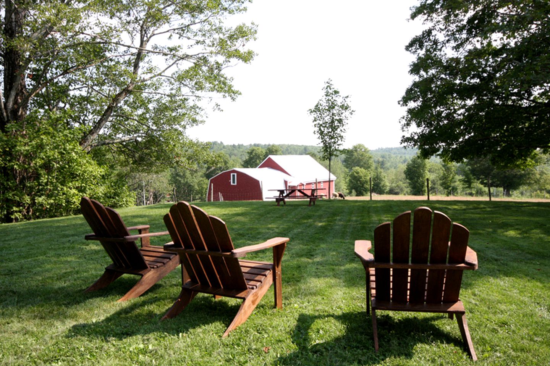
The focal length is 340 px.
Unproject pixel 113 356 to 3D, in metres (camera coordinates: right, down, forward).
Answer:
(-1.24, 1.33, 2.58)

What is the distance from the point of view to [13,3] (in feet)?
39.0

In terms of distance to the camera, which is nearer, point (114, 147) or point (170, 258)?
point (170, 258)

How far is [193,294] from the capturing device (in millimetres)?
3463

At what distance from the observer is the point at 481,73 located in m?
13.0

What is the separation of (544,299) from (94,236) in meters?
5.24

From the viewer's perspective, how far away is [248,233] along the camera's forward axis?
8.02 m

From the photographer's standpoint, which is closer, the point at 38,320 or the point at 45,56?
the point at 38,320

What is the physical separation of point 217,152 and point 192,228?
62.8 feet

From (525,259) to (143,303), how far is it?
6126 mm

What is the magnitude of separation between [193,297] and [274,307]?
0.85 meters

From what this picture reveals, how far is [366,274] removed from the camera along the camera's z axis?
3156mm

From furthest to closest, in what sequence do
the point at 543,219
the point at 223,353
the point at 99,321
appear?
the point at 543,219
the point at 99,321
the point at 223,353

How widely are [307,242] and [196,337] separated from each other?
450 cm

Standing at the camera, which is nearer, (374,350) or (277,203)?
(374,350)

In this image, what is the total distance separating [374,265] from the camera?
266cm

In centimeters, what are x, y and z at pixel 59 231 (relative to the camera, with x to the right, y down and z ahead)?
(-539, 120, 842)

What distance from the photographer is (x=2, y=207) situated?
12570mm

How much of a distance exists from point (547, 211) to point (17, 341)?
49.4 ft

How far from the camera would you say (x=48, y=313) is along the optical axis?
3402 mm

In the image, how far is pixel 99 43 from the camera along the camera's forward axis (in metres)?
13.5

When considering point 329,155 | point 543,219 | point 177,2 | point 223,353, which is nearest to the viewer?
point 223,353

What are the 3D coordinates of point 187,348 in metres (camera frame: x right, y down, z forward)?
(-0.70, 1.32, 2.69)
